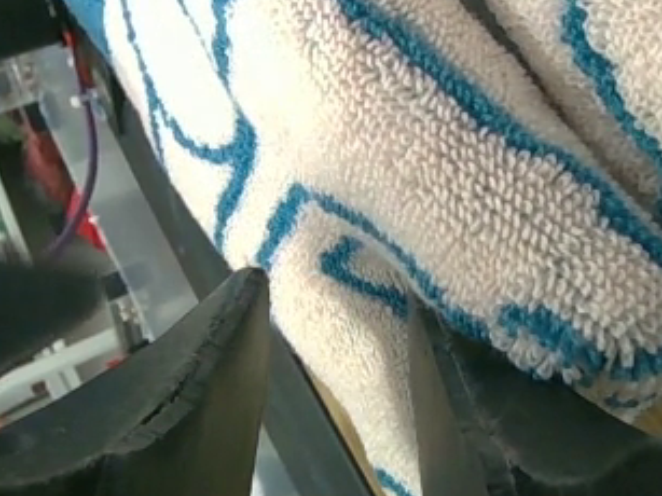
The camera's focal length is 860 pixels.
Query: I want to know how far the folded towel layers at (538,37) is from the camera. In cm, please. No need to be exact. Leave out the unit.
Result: 11
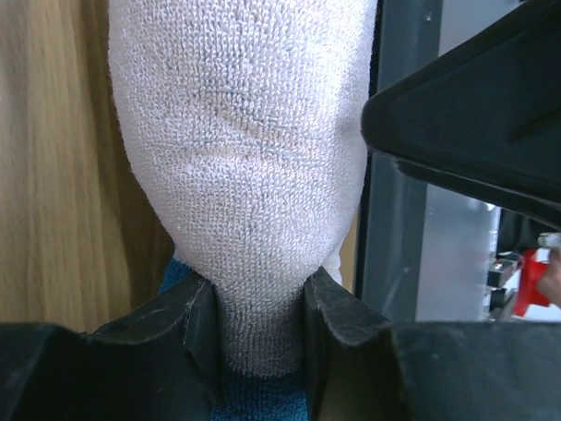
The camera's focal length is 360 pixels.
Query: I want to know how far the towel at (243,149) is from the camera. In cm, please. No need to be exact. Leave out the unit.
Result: 10
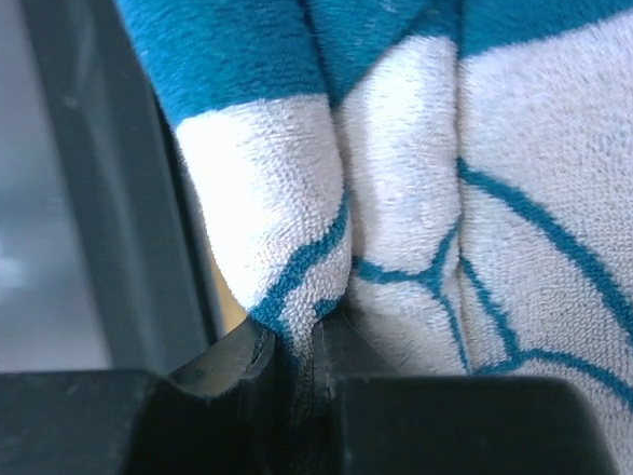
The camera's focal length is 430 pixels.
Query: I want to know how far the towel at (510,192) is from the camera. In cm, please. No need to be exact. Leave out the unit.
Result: 11
